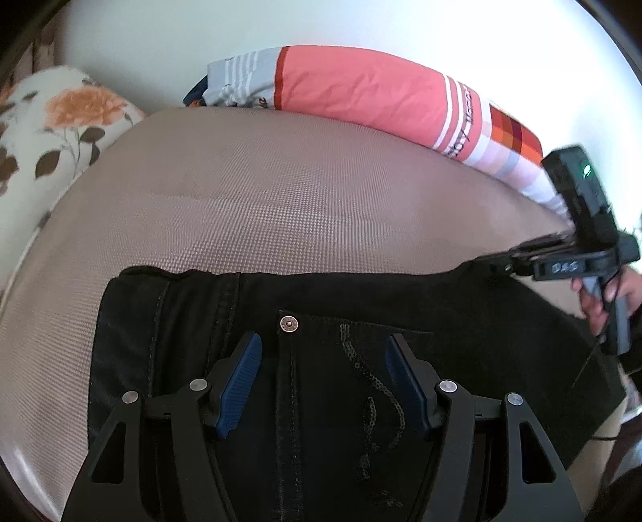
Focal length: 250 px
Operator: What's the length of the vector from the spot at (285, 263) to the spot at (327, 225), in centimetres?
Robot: 5.7 centimetres
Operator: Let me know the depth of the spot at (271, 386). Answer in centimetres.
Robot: 11.0 centimetres
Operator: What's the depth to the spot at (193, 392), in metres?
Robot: 0.067 metres
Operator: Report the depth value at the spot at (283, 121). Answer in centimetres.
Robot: 33.5 centimetres
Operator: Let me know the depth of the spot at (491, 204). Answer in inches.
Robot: 13.1 inches
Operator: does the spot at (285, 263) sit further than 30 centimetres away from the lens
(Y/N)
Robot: N
